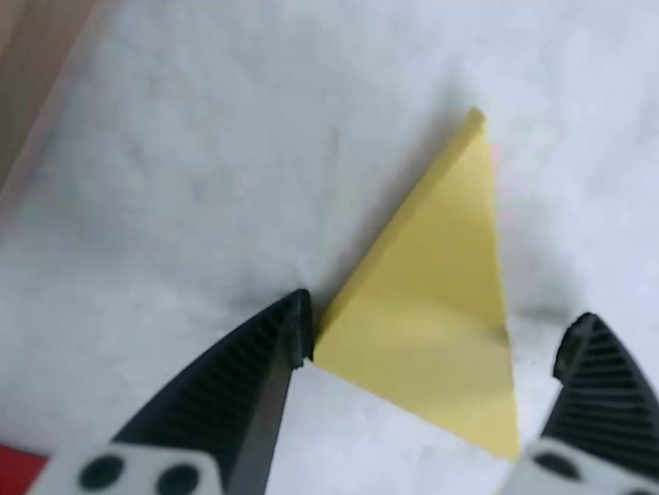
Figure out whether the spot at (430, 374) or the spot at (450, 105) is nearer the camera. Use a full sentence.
Weighing the spot at (450, 105) against the spot at (430, 374) for camera distance, the nearer is the spot at (450, 105).
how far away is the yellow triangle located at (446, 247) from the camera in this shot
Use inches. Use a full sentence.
The yellow triangle located at (446, 247) appears at a camera distance of 4.1 inches.
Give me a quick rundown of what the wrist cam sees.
A flat yellow triangular piece lies on a pale, slightly mottled surface between two black ridged gripper fingertips. A brownish object edge shows at the upper left, and a bit of something red is at the lower left. The image is a little blurry.
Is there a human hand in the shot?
No, there's no human hand in view.
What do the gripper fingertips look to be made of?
They look like black rubber or flexible plastic.
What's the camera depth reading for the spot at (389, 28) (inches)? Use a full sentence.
The spot at (389, 28) sits 3.5 inches from the camera.
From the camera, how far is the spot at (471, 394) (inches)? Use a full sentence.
The spot at (471, 394) appears at a camera distance of 4.8 inches.
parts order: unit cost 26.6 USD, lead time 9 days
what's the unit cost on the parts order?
26.6 USD
